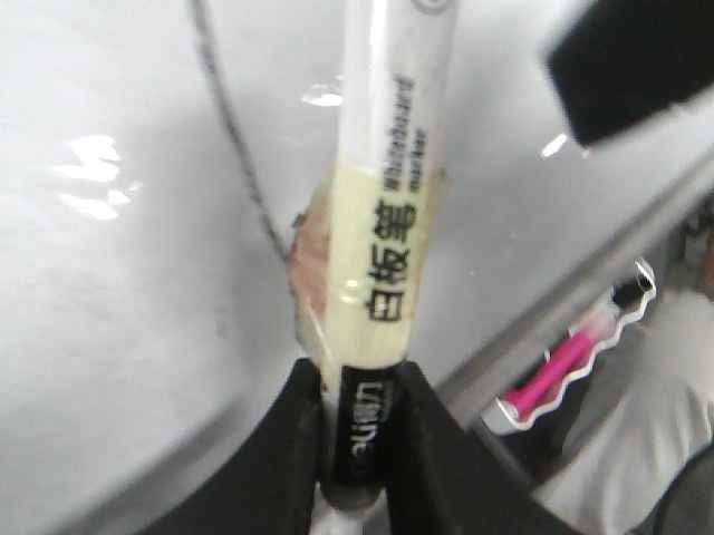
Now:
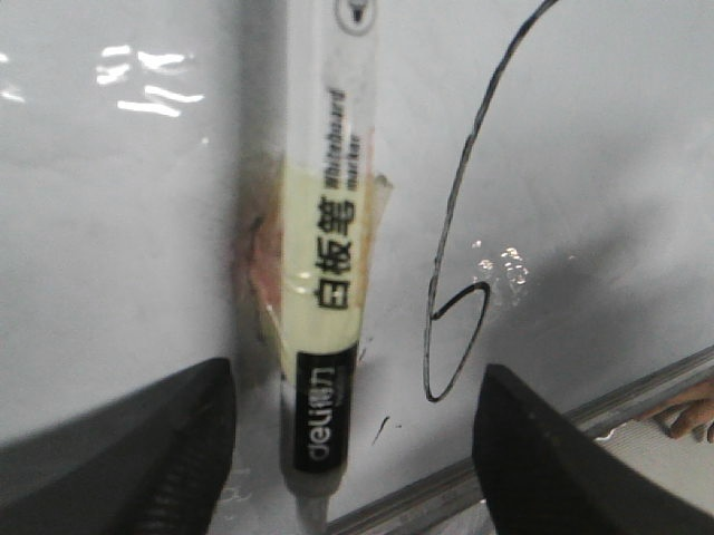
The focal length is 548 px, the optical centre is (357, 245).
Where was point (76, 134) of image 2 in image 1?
out of view
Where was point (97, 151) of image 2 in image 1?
out of view
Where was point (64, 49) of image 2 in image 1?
out of view
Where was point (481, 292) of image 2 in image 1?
hidden
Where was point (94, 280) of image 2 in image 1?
out of view
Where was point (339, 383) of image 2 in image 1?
moved
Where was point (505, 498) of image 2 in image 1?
on the gripper
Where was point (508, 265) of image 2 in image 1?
hidden
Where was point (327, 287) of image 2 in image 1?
moved
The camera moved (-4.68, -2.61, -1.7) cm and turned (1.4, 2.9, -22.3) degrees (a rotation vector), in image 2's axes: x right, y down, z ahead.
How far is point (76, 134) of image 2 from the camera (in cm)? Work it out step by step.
Same point in image 1: out of view, so can't triangulate
Depth ≈ 10.1 cm
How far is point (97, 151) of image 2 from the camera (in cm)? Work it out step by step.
Same point in image 1: out of view, so can't triangulate
Depth ≈ 10.4 cm
